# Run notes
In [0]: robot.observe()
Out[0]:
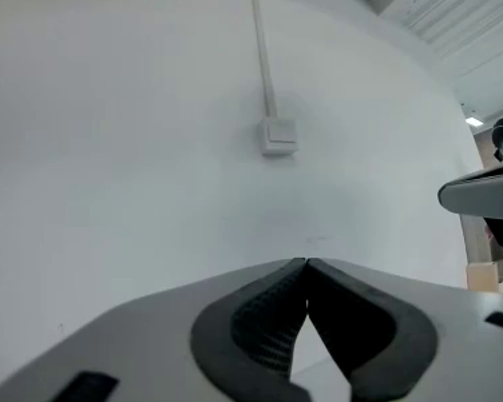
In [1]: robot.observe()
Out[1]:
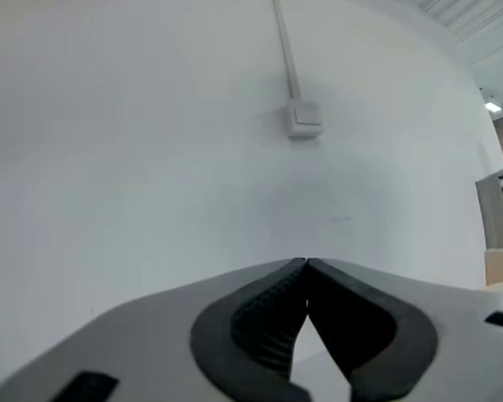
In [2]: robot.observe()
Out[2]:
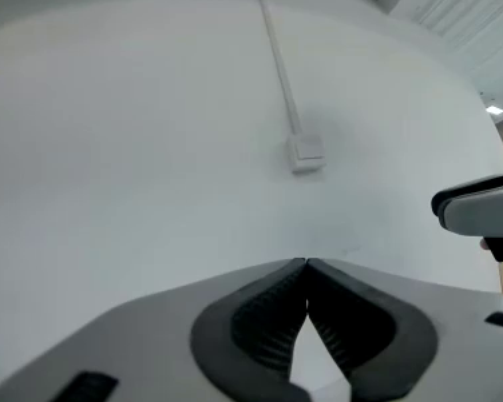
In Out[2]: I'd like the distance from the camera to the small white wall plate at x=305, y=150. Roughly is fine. 447 mm
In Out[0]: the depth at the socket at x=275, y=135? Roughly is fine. 438 mm
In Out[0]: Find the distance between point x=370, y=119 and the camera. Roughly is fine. 597 mm
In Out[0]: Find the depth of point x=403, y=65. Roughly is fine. 772 mm
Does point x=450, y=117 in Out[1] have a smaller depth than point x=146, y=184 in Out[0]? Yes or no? no
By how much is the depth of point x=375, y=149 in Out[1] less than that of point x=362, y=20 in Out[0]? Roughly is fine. 223 mm
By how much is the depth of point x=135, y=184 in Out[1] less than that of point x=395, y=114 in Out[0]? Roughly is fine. 260 mm
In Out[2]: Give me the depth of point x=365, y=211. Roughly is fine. 487 mm
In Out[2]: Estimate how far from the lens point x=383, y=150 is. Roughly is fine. 533 mm
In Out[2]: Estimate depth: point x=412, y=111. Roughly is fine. 599 mm
